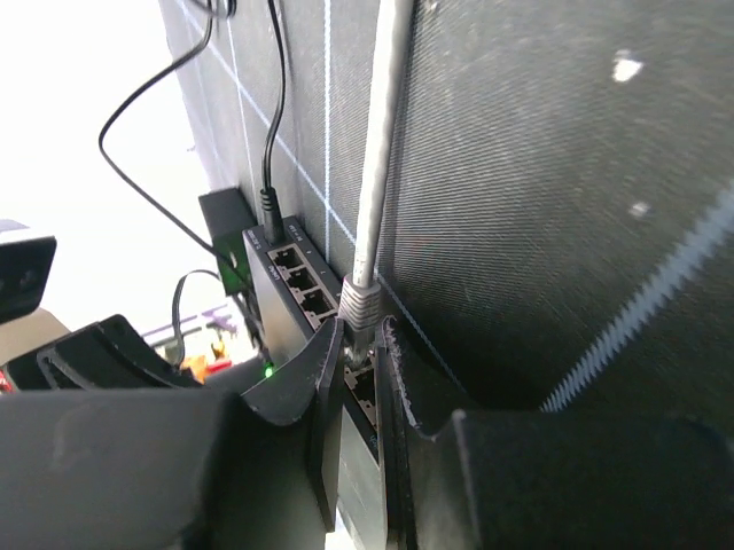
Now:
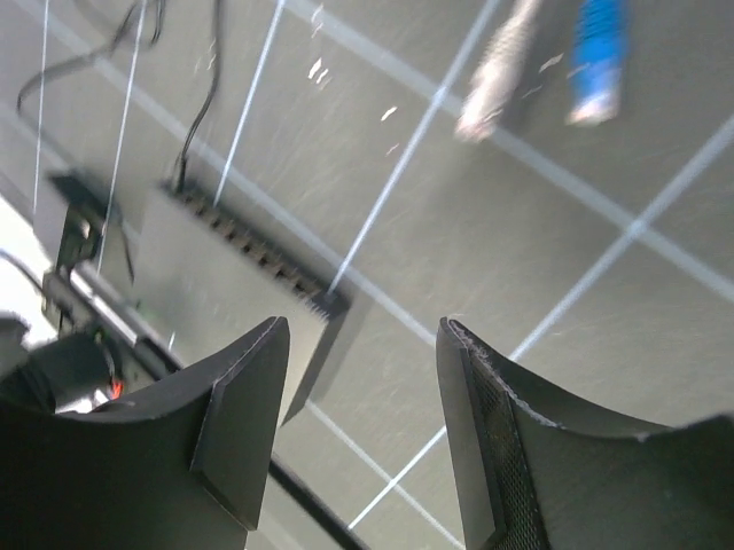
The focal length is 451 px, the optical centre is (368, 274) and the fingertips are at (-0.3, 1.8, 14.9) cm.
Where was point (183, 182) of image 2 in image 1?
[282, 226]
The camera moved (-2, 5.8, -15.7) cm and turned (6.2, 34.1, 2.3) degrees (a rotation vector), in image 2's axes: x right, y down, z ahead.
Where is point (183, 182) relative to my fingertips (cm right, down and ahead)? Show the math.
Match in image 1: (282, 226)
Lens distortion: small
With the camera's turn undone = (282, 226) rotated by (-6.2, -34.1, -2.3) degrees = (-81, 279)
Parallax in x = -81 - 183 = -264 px
Pixels from centre = -81 - 368 = -449 px
Depth = (focal length * move right - pixels from centre * move ahead) / parallax = (451 * (-2) - (-449) * (-15.7)) / (-264) = (-902 - 7049.3) / (-264) = -7951.3 / (-264) = 30.1 cm
Right of the camera = (x - centre x) * depth / focal length = (183 - 368) * 30.1 / 451 = -12.3 cm
Down from the camera = (y - centre y) * depth / focal length = (182 - 274) * 30.1 / 451 = -6.1 cm
From the fingertips = (right, down, depth) - fingertips = (-12.3, -6.1, 30.1) - (-0.3, 1.8, 14.9) = (-12.0, -7.9, 15.2) cm
Would closing now pinch that exact spot? no
